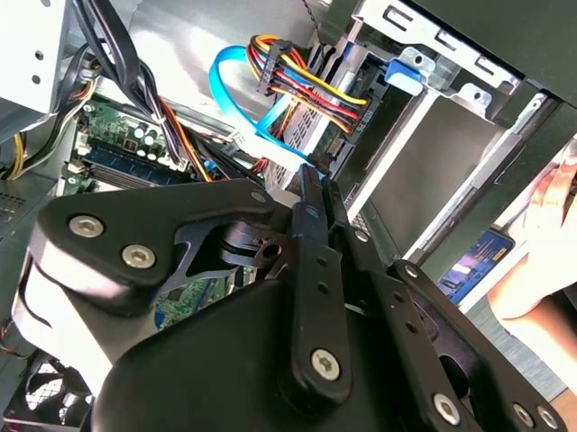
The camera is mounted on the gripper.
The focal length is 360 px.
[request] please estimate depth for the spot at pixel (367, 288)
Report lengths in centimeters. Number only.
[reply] 9.7
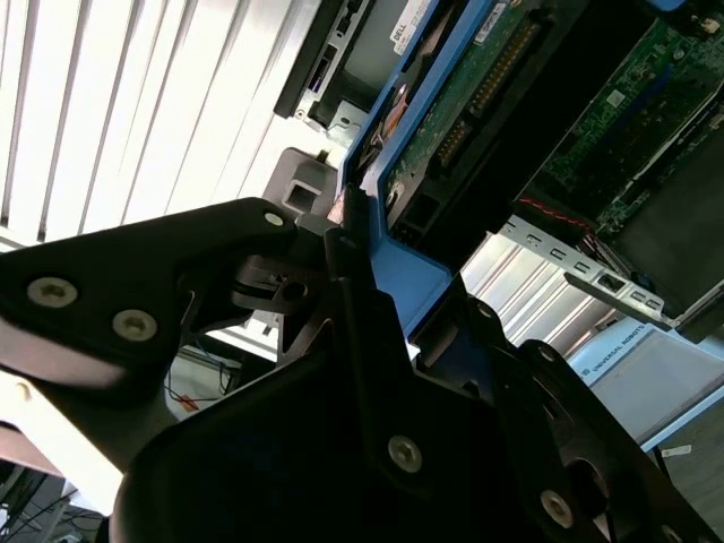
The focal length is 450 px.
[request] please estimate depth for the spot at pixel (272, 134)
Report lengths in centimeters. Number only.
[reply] 43.7
